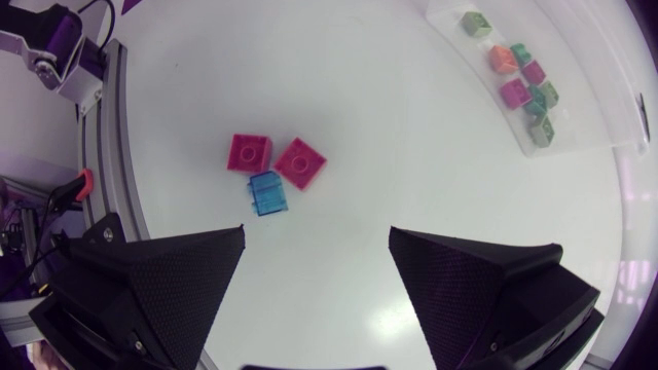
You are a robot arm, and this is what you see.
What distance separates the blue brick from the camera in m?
About 0.175 m
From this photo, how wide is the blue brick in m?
About 0.025 m
